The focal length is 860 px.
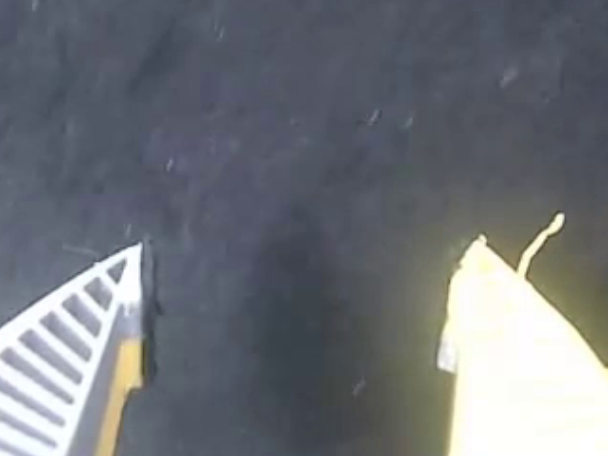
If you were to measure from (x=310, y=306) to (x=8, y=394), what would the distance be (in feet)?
0.224

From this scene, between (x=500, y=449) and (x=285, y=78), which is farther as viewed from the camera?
(x=285, y=78)

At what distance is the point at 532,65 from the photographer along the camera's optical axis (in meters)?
0.149

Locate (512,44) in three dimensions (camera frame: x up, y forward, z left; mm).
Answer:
(32, 150, -36)

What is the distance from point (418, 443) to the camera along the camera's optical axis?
0.150 metres

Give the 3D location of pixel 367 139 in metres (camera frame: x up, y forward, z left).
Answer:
(0.015, 0.151, -0.011)

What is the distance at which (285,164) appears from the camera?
151 mm

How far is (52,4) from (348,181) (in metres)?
0.063

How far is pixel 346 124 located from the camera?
151mm

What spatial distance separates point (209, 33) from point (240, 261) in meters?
0.041

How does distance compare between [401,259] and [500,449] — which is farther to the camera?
[401,259]

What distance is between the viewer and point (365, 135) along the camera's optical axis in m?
0.151

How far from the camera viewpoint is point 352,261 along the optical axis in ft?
0.495

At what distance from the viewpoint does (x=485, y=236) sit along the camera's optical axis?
0.150m

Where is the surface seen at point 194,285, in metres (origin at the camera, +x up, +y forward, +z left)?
(-0.010, 0.152, 0.019)

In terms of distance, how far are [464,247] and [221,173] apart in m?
0.044

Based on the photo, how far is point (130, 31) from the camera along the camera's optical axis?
152 mm

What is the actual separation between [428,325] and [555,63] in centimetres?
5.0

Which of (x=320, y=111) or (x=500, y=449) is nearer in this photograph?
(x=500, y=449)

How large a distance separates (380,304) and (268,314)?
0.76 inches

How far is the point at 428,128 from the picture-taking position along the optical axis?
15.0 cm
